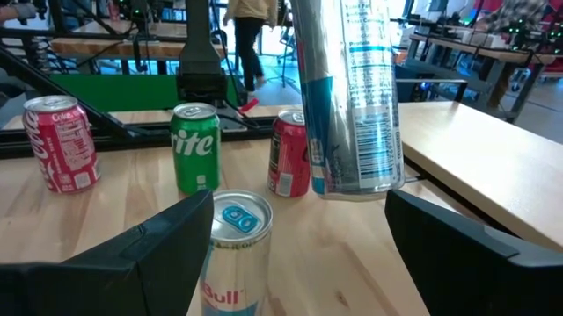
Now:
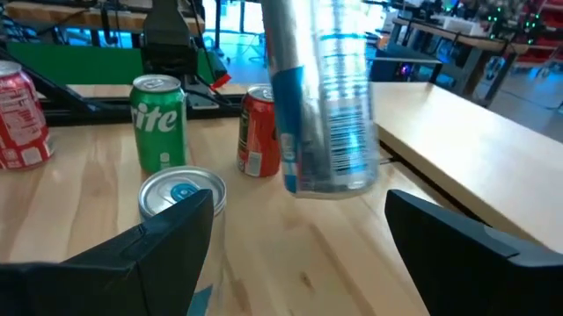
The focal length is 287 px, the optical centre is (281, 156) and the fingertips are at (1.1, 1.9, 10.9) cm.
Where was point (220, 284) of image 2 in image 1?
[263, 302]
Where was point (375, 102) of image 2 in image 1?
[400, 121]
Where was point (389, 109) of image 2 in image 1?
[414, 128]
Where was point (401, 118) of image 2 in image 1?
[427, 137]
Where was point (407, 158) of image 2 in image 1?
[435, 175]
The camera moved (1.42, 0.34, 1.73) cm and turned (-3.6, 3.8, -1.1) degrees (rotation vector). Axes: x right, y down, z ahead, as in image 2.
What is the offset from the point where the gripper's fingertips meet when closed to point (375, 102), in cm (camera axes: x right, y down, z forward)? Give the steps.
Match in image 1: (400, 121)
Lens distortion: small
With the camera's turn undone = (400, 121) rotated by (3.6, -3.8, 1.1) degrees = (380, 106)
Disparity in x = 380 - 375 = 5 px, too small to triangulate
Depth by eye ~ 32.8 cm
Right of the camera = (x - centre x) * depth / focal length = (375 - 281) * 32.8 / 287 = 10.7 cm
Down from the camera = (y - centre y) * depth / focal length = (102 - 156) * 32.8 / 287 = -6.2 cm
Offset = (right, down, depth) - fingertips = (10.7, -6.2, 32.8) - (1.1, 1.9, 10.9) = (9.6, -8.1, 21.9) cm
Is that point where the fingertips would close? no
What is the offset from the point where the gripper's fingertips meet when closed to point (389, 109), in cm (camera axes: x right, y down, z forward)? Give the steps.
Match in image 1: (414, 128)
Lens distortion: small
With the camera's turn undone = (414, 128) rotated by (3.6, -3.8, 1.1) degrees = (393, 113)
Disparity in x = 393 - 389 = 4 px, too small to triangulate
Depth by eye ~ 31.5 cm
Right of the camera = (x - centre x) * depth / focal length = (389 - 281) * 31.5 / 287 = 11.9 cm
Down from the camera = (y - centre y) * depth / focal length = (109 - 156) * 31.5 / 287 = -5.2 cm
Offset = (right, down, depth) - fingertips = (11.9, -5.2, 31.5) - (1.1, 1.9, 10.9) = (10.8, -7.1, 20.6) cm
Is that point where the fingertips would close? no
